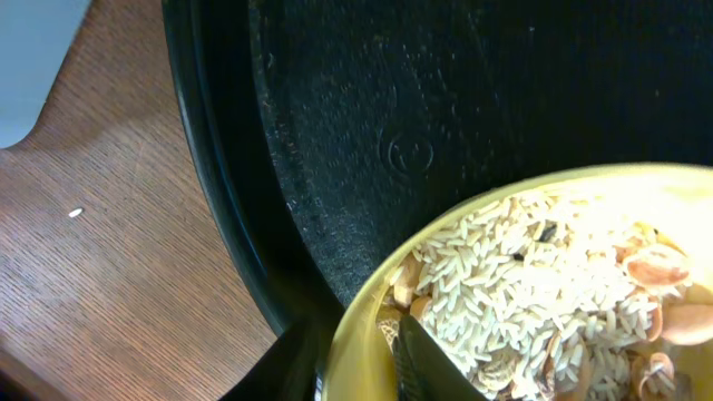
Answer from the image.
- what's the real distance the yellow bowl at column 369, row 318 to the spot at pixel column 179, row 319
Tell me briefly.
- approx 9cm
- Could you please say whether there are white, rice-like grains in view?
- Yes, there are.
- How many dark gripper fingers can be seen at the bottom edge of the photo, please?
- There are two dark gripper fingers at the bottom edge.
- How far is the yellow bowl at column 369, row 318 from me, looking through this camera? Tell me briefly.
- Estimated at 10cm.
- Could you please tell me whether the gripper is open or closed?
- It is open.
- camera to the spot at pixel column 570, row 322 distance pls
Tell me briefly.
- About 10cm.
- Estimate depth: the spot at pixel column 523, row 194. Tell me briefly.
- I'd estimate 10cm.
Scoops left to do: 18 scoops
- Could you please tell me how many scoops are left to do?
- There are 18 scoops left to do.
